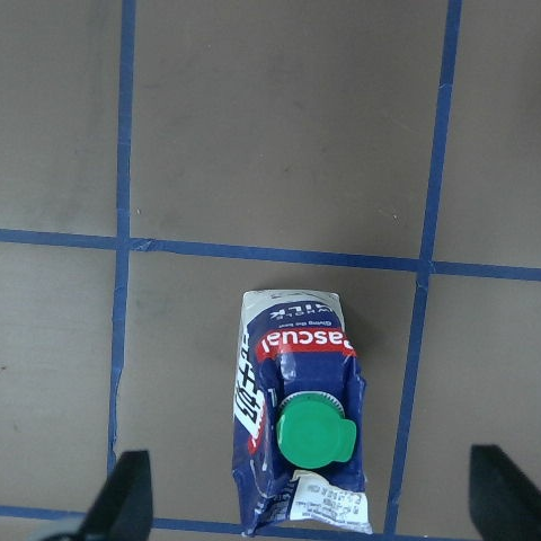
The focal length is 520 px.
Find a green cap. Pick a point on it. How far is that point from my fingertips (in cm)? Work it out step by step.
Where the fingertips would meet: at (306, 459), depth ≈ 16.0 cm
Green cap: at (315, 436), depth ≈ 23.0 cm
Forward = object depth - fingertip depth = 23.0 - 16.0 = 7.0 cm
Right of the fingertips ≈ 0.9 cm
Down from the fingertips ≈ 1.5 cm
Straight-line distance = √(forward² + right² + down²) = √(7.0² + 0.9² + 1.5²) = 7.2 cm
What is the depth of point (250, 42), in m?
0.38
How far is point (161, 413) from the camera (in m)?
0.43
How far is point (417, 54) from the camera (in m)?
0.39
